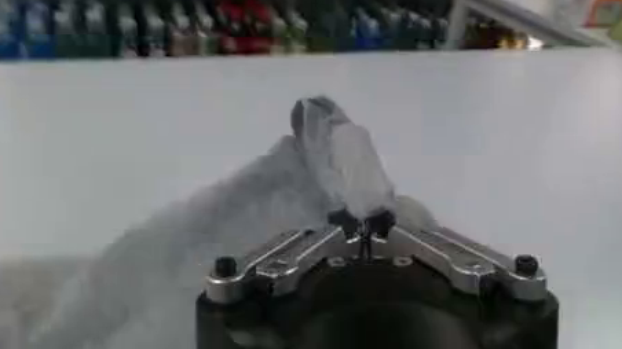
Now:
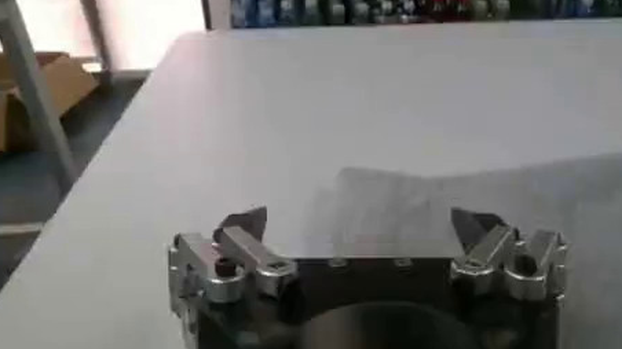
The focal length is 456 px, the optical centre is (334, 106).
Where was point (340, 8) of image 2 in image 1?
[131, 24]
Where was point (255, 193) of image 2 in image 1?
out of view
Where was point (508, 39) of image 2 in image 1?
[281, 74]
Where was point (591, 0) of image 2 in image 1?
[376, 23]
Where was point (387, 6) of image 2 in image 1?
[184, 22]
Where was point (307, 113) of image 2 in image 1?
[34, 176]
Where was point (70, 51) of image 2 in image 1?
out of view
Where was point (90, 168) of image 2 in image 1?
out of view
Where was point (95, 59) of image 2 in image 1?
out of view
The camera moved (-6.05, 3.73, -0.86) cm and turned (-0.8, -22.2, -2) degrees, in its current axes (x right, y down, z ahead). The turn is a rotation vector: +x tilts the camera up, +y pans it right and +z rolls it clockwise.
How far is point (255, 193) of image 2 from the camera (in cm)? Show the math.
Match in image 1: out of view, so can't triangulate
Depth ≈ 32.8 cm
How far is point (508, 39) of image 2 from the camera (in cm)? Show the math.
Match in image 1: (281, 74)
Lens distortion: small
Corrected for the turn = (281, 74) rotated by (0.8, 22.2, 2) degrees = (462, 68)
Parallax in x = 462 - 508 = -46 px
Pixels from centre = 462 - 334 = 128 px
Depth = (focal length × move right - pixels from centre × move ahead) / parallax = (456 × (-6.05) - 128 × (-0.86)) / (-46) = (-2758.8 - (-110.08)) / (-46) = -2648.72 / (-46) = 57.6 cm
